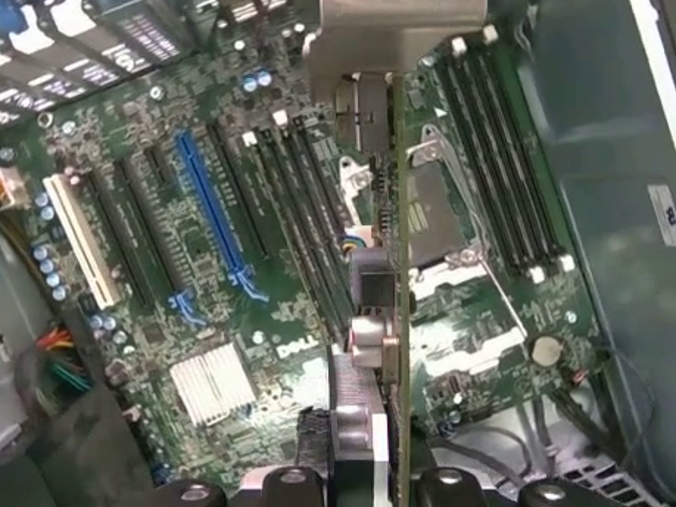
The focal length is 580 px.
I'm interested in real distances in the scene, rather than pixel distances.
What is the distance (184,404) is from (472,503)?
30.7 centimetres

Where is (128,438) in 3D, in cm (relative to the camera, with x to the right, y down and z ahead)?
(-12.5, 11.1, 34.5)

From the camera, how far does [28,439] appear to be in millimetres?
273

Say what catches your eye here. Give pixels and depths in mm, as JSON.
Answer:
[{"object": "motherboard", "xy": [218, 324], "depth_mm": 370}]

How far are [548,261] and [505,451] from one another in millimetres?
136

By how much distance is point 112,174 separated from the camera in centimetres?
35.7

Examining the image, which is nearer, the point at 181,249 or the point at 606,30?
the point at 606,30

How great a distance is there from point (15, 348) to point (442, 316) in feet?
0.831

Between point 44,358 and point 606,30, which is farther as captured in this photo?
point 44,358

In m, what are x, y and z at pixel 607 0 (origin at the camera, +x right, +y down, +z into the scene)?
(0.108, -0.101, 0.232)

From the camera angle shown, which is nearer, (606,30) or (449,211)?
(606,30)

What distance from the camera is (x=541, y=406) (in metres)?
0.397

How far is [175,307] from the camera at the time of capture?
36.7cm

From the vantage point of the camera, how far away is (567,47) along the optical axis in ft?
0.947

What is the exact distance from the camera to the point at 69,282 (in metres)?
0.362

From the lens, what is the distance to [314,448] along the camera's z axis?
0.127m

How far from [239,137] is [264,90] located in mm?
33

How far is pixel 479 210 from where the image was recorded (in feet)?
1.209
